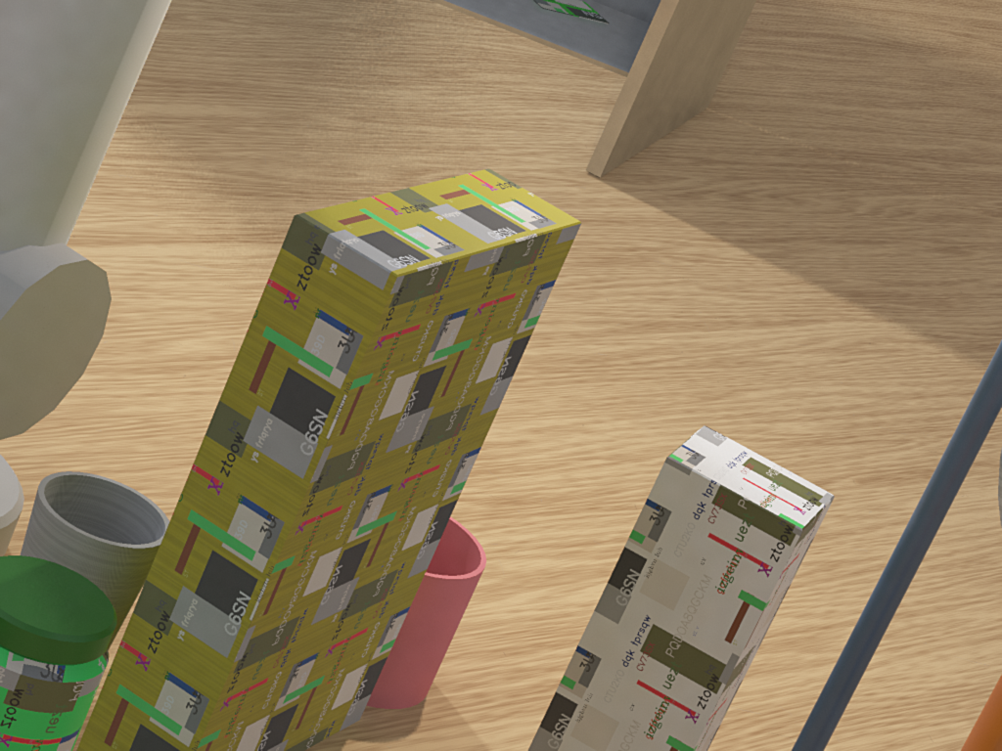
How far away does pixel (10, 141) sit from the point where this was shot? Approximately 143 centimeters.
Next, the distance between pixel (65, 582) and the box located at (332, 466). Approximately 14 centimeters.
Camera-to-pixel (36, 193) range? Approximately 144 centimeters.
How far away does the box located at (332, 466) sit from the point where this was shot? Approximately 132 centimeters.
